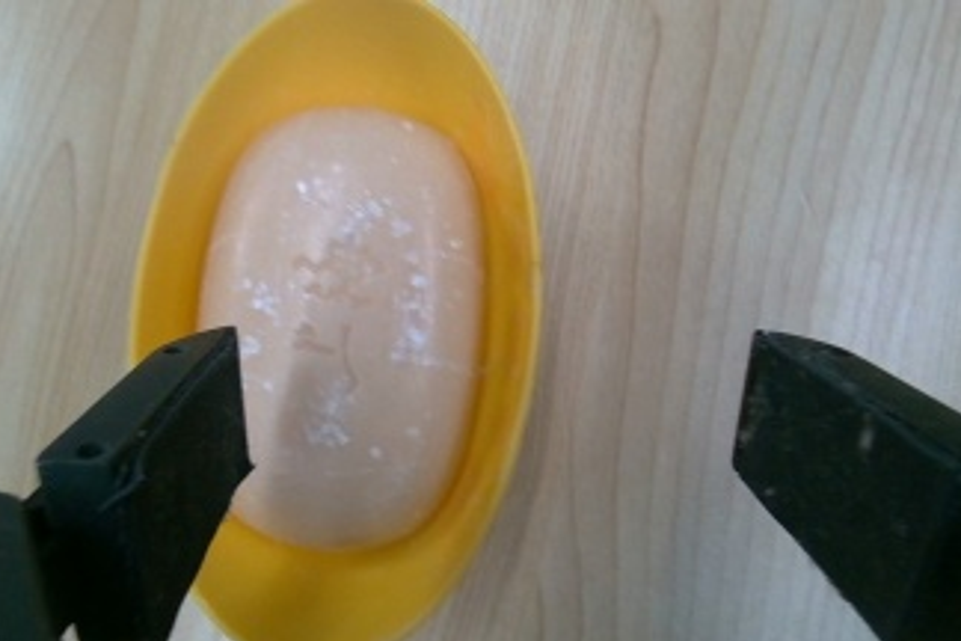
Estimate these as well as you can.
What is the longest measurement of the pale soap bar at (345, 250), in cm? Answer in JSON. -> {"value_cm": 8.8}
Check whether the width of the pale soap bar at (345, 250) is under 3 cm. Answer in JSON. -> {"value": false}
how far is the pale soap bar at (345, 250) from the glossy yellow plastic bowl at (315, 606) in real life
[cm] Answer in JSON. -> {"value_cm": 6.8}
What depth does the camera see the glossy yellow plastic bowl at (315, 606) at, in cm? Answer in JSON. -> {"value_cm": 12.2}
